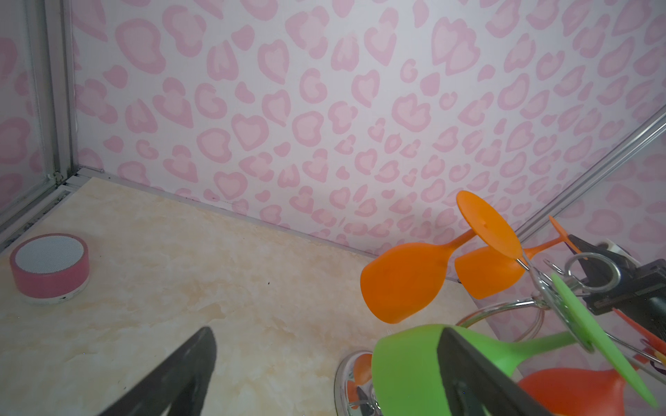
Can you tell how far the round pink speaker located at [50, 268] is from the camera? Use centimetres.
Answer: Looks like 26.8 centimetres.
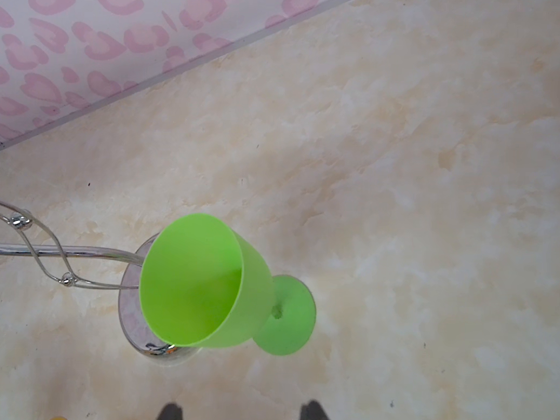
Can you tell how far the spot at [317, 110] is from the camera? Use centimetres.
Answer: Looks like 44.8 centimetres.
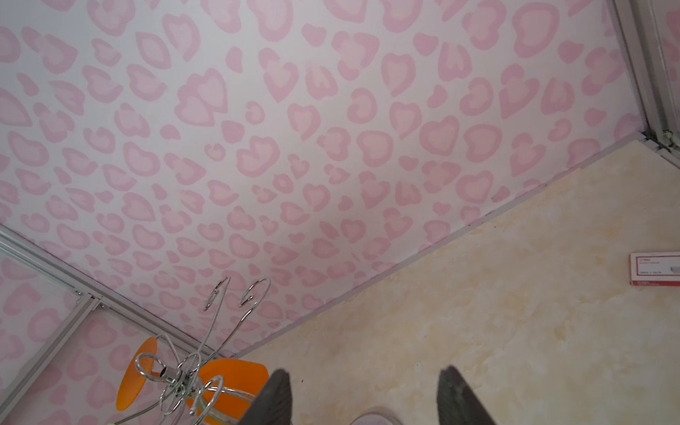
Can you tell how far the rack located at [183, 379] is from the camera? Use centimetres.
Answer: Looks like 33.6 centimetres.
